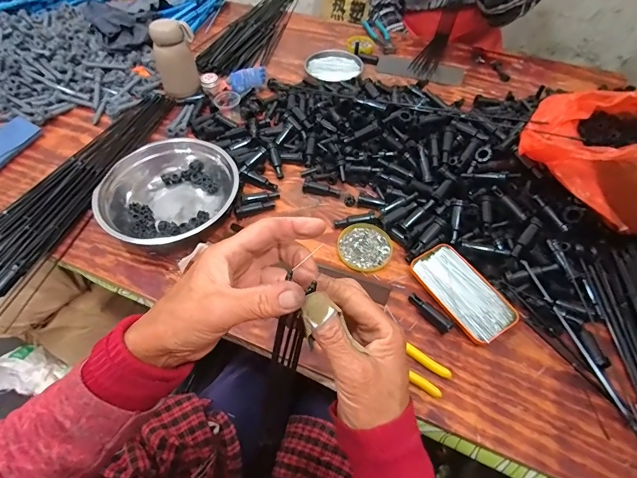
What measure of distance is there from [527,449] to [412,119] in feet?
1.687

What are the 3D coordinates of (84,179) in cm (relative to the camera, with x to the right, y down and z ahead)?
(-41.8, -10.6, 62.1)

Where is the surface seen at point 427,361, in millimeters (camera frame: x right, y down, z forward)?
(138, 157, 473)

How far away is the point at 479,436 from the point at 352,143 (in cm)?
48.6

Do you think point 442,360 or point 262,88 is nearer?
point 442,360

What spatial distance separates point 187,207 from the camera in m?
0.618

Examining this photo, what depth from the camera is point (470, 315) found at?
20.00 inches

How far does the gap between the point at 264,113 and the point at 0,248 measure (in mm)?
511

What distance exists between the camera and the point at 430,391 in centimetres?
44.9

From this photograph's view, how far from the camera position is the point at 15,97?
0.755 metres

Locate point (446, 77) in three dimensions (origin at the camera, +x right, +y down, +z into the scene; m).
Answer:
(0.294, -0.376, 0.860)

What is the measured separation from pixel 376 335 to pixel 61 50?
0.976 meters

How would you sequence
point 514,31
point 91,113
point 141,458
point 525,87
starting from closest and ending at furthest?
point 141,458, point 91,113, point 525,87, point 514,31

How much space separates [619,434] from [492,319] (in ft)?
0.585

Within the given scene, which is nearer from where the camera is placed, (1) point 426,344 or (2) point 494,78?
(1) point 426,344

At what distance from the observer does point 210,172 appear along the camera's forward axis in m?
0.664

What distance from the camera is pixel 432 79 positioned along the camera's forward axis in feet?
2.821

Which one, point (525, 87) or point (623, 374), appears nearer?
point (623, 374)

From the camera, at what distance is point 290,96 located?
75.6cm

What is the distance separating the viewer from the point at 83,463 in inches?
11.22

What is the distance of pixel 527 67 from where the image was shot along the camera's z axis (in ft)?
3.021

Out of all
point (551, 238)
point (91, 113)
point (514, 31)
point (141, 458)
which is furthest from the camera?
point (514, 31)

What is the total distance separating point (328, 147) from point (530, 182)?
0.336m
